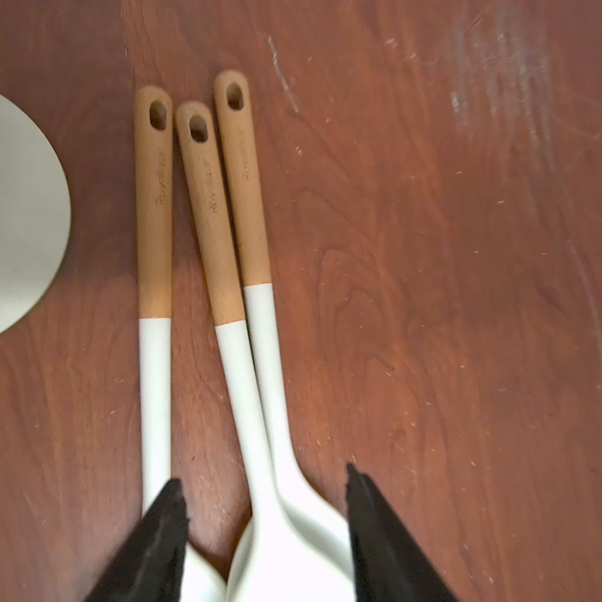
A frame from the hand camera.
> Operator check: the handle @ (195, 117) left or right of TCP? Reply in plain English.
The side of the gripper that the handle @ (195, 117) is on is the left.
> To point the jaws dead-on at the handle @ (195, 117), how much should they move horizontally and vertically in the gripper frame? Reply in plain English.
To center the handle @ (195, 117) on the tool axis, the gripper moves 46 millimetres left and 63 millimetres up.
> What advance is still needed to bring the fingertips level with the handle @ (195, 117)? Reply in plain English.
The forward distance from the fingertips along the gripper's axis to the handle @ (195, 117) is 180 millimetres.
